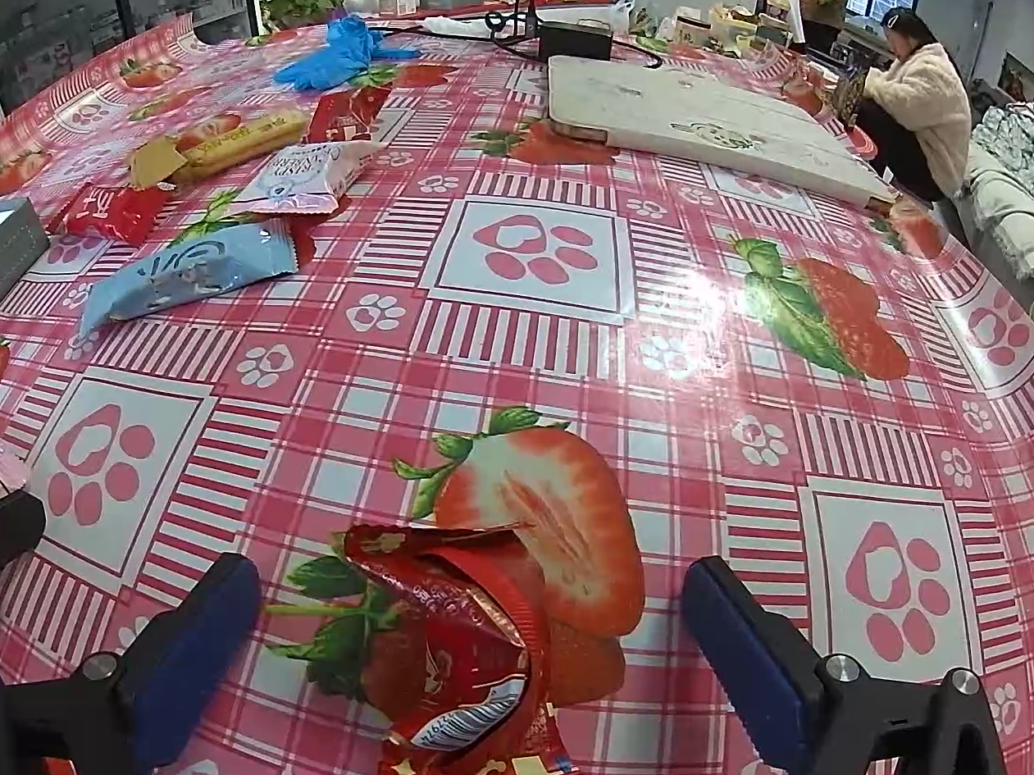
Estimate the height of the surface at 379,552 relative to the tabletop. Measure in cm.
3.0
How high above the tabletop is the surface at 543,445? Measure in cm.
0.0
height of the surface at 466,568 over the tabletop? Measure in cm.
2.9
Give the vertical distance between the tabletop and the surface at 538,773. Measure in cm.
1.9
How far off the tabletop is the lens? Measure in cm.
11.4
